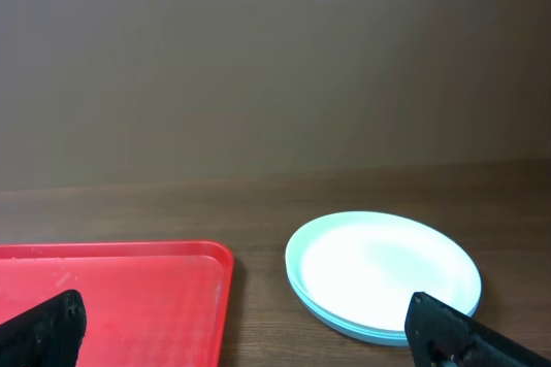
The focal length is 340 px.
The gap from the gripper tips to the red tray seen at <153, 285> is around 31.3 cm.
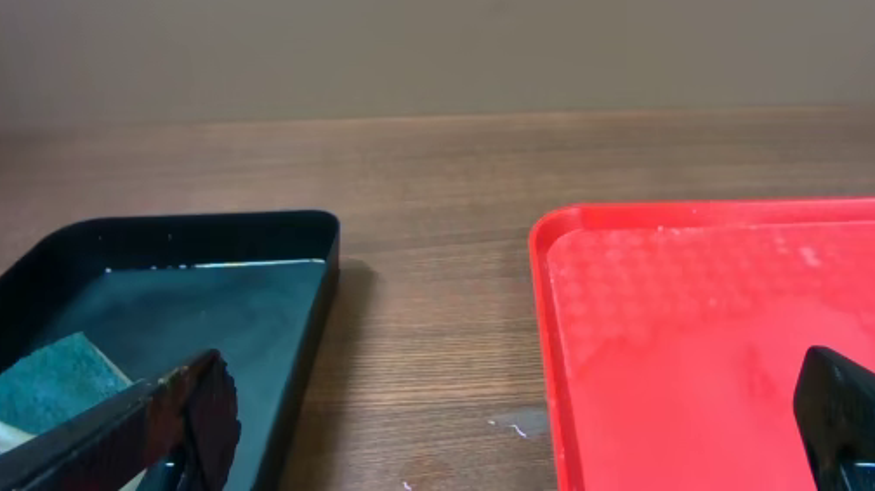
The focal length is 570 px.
The gap from the gripper tips to the red tray seen at <691, 290> is around 29.4 cm.
